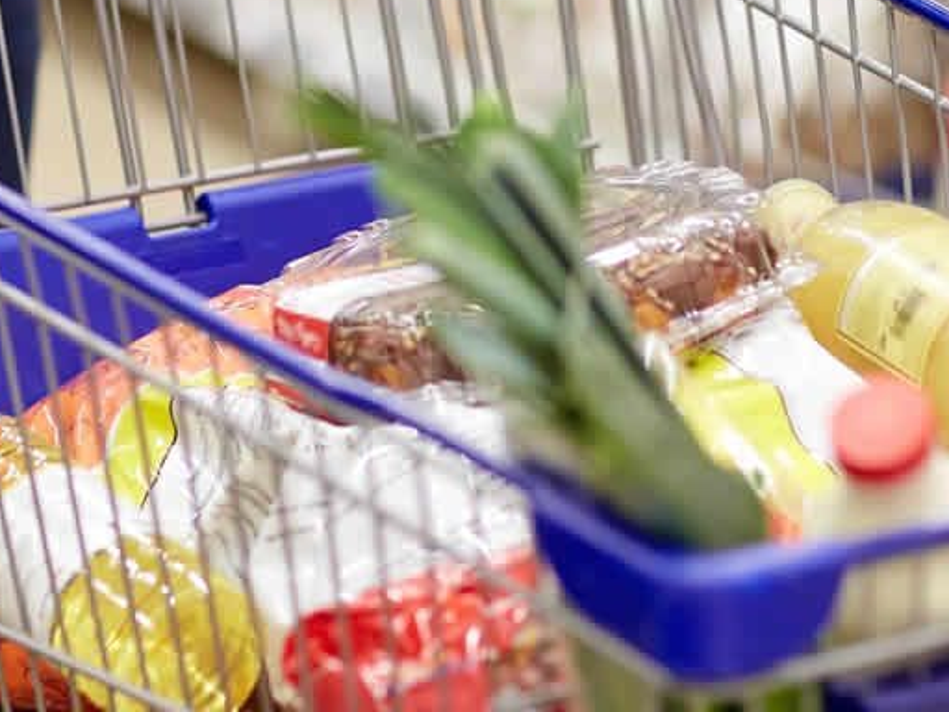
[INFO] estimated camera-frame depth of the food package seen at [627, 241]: 2.0 metres
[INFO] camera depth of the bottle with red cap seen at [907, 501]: 1.6 metres
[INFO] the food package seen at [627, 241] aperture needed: 0.1 metres
